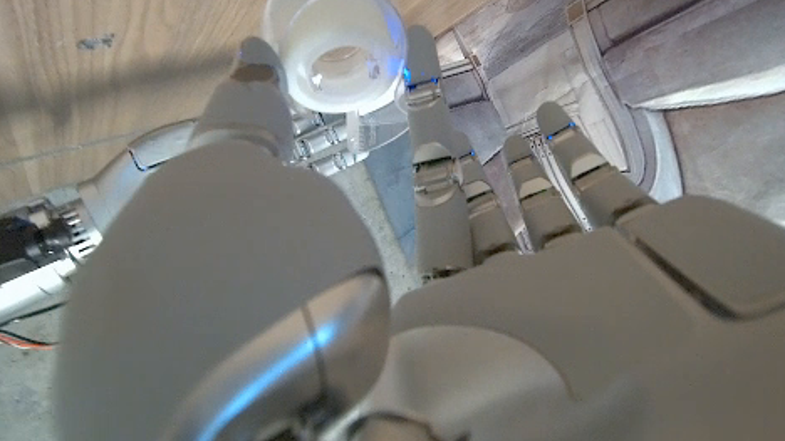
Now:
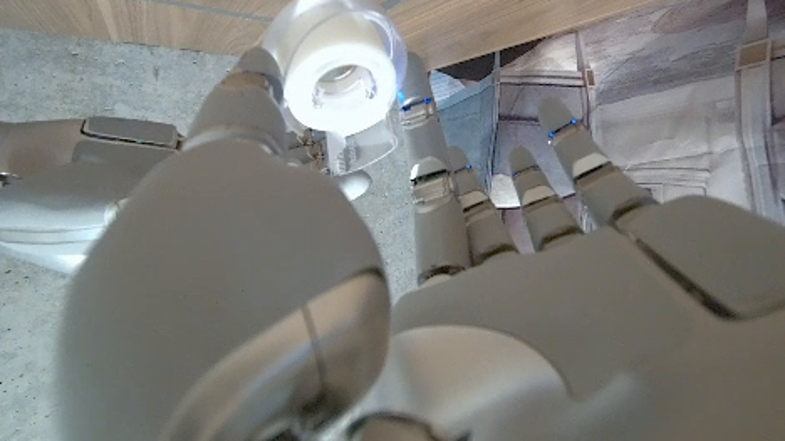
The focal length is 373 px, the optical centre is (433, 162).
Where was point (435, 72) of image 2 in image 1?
hidden
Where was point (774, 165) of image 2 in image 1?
[612, 83]
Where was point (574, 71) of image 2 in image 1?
[462, 59]
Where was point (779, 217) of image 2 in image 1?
[626, 116]
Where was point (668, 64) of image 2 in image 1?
[526, 33]
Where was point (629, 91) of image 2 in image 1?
[507, 62]
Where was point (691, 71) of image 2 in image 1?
[542, 34]
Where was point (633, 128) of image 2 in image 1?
[519, 88]
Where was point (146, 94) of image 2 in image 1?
hidden
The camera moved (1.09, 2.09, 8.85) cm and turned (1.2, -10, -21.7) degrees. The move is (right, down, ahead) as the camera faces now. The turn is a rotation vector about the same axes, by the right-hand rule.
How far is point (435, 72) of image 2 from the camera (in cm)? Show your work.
Same point in image 1: hidden, so can't triangulate
Depth ≈ 78.9 cm
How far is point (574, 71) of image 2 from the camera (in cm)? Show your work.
Same point in image 1: (462, 59)
Lens distortion: small, but non-square pixels can throw off triangulation
Depth ≈ 52.6 cm
